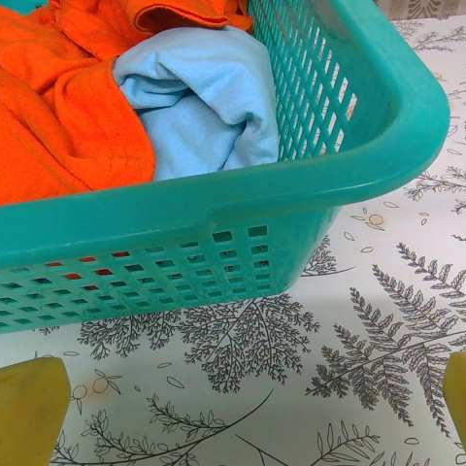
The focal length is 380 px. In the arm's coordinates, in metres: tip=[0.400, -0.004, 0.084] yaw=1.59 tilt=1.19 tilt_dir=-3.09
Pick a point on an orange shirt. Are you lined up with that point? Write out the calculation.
Orange shirt: pixel (41, 116)
Spot straight below the gripper: (270, 440)
Offset right in the image: about -0.107 m
Offset up in the image: about 0.135 m
Image right, in the arm's axes = (cos(yaw), sin(yaw)) = (cos(1.59), sin(1.59)) = (-0.019, 1.000)
Image up, in the arm's axes = (-sin(yaw), cos(yaw)) = (-1.000, -0.019)
Move = offset right * image right + offset up * image up = -0.107 * (-0.019, 1.000) + 0.135 * (-1.000, -0.019) = (-0.133, -0.110) m
Goal = tip + move = (0.400, -0.004) + (-0.133, -0.110) = (0.267, -0.114) m
Length of the move = sqrt((-0.133)^2 + (-0.110)^2) = 0.173 m
Lined up (within 0.02 m)? 0.173 >= 0.02, so no
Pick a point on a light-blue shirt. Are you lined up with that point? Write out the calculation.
Light-blue shirt: pixel (206, 97)
Spot straight below the gripper: (270, 440)
Offset right in the image: about -0.021 m
Offset up in the image: about 0.129 m
Image right, in the arm's axes = (cos(yaw), sin(yaw)) = (cos(1.59), sin(1.59)) = (-0.019, 1.000)
Image up, in the arm's axes = (-sin(yaw), cos(yaw)) = (-1.000, -0.019)
Move = offset right * image right + offset up * image up = -0.021 * (-0.019, 1.000) + 0.129 * (-1.000, -0.019) = (-0.129, -0.023) m
Goal = tip + move = (0.400, -0.004) + (-0.129, -0.023) = (0.271, -0.027) m
Length of the move = sqrt((-0.129)^2 + (-0.023)^2) = 0.131 m
Lined up (within 0.02 m)? 0.131 >= 0.02, so no
